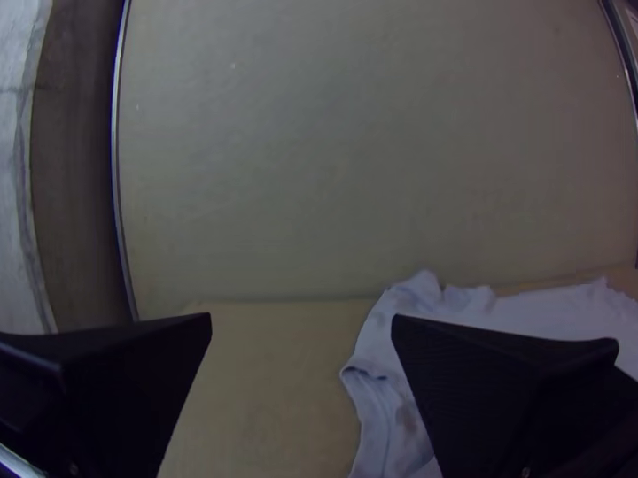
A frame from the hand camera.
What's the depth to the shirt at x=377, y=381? 0.295 metres
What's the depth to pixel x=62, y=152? 0.457 metres
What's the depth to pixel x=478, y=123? 0.539 metres
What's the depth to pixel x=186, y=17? 0.480 metres
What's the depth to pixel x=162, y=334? 0.066 metres
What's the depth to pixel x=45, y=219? 0.417 metres
